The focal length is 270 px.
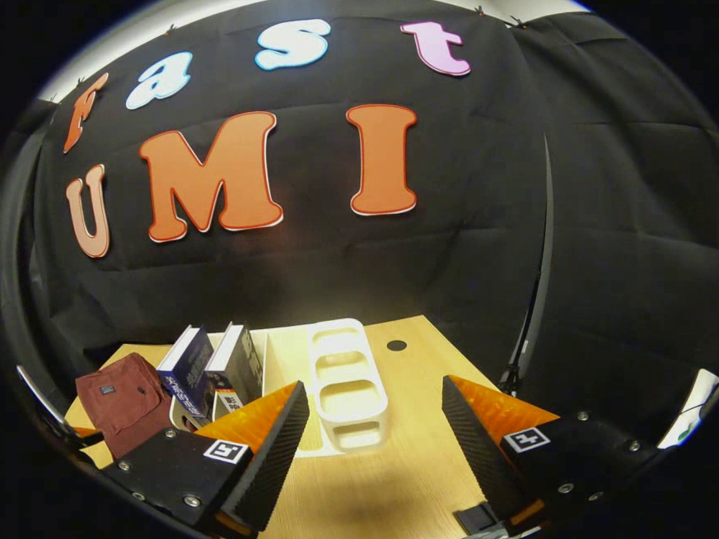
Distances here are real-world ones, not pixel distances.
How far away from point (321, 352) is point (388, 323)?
0.385 metres

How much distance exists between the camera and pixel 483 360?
34.67 inches

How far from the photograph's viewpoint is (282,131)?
0.494 metres

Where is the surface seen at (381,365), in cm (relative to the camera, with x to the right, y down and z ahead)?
(5.3, 26.1, 59.1)

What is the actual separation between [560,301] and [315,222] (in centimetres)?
80.7

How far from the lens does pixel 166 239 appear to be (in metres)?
0.516

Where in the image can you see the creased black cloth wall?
(492, 237)

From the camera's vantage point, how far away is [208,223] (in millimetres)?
529

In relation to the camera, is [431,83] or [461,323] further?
[461,323]

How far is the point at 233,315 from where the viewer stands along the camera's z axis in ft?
2.157

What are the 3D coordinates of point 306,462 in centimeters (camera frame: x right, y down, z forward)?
(-8.8, 36.3, 31.8)

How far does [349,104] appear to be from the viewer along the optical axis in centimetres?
50.0

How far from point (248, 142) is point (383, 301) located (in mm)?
585

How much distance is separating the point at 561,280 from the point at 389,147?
0.698 m

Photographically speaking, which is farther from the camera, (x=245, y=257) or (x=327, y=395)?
(x=245, y=257)

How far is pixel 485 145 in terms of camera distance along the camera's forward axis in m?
0.603

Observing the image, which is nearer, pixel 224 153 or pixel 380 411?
pixel 380 411

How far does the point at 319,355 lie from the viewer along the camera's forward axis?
16.58 inches
